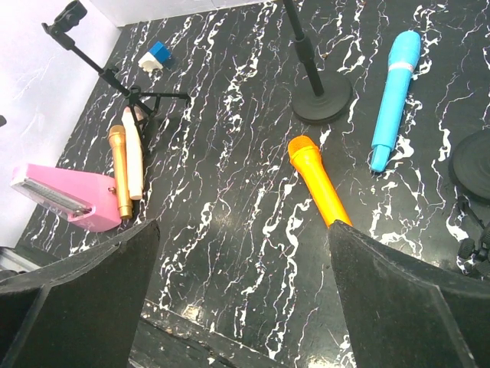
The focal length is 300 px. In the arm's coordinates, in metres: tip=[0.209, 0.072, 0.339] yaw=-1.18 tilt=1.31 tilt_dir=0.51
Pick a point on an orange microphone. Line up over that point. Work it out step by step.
Orange microphone: pixel (305, 156)
Going straight down, the gripper lands at: (341, 287)
Offset right in the picture ≈ -0.024 m
Offset up in the picture ≈ 0.191 m
Picture right, in the arm's axes = (cos(yaw), sin(yaw)) = (cos(-1.18), sin(-1.18)) = (0.381, -0.925)
Picture up, in the arm's axes = (-sin(yaw), cos(yaw)) = (0.925, 0.381)
Move = offset right * picture right + offset up * picture up = -0.024 * (0.381, -0.925) + 0.191 * (0.925, 0.381) = (0.168, 0.095) m
New position = tip + move = (0.209, 0.072) + (0.168, 0.095) = (0.377, 0.167) m
Length of the move = sqrt(0.168^2 + 0.095^2) = 0.193 m
Already lined up (within 0.02 m)? 0.193 >= 0.02, so no
